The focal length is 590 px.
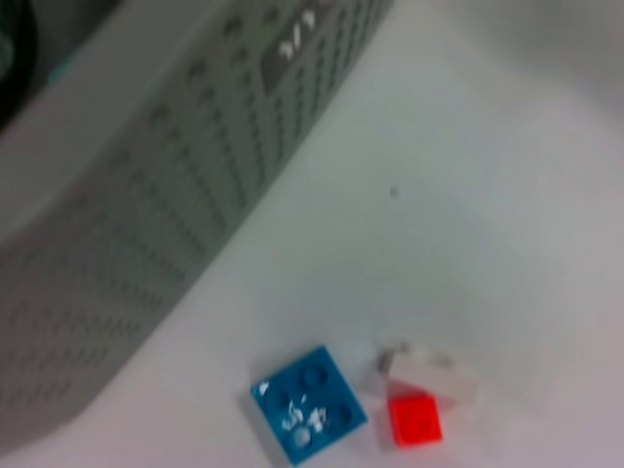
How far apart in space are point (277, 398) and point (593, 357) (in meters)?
0.12

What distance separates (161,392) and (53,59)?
13.1 centimetres

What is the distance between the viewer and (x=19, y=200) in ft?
0.29

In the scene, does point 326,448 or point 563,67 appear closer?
point 326,448

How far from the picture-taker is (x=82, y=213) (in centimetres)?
9.9

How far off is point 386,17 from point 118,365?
0.17 metres

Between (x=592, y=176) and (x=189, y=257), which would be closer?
(x=189, y=257)

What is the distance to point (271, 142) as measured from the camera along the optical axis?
173mm

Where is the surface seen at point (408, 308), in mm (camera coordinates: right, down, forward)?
(39, 27, 224)

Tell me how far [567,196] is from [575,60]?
57mm

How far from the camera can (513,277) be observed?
0.748 feet

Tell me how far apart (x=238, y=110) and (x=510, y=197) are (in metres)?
0.14

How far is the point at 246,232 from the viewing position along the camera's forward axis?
227mm

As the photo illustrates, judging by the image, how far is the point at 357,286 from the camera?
0.739 feet

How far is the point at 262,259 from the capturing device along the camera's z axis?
0.740 ft

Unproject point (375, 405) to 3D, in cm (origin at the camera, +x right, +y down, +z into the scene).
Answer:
(2.6, 6.1, 21.8)

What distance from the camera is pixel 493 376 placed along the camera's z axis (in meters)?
0.22

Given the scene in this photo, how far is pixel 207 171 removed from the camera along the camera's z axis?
139 millimetres

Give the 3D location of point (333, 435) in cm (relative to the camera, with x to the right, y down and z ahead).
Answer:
(1.0, 6.9, 20.8)

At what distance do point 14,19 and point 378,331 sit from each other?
16.7 centimetres

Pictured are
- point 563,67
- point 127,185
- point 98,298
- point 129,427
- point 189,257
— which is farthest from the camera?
point 563,67

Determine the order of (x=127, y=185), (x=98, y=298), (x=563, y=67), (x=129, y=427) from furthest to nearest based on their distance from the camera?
(x=563, y=67), (x=129, y=427), (x=98, y=298), (x=127, y=185)

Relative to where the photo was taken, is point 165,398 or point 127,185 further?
point 165,398
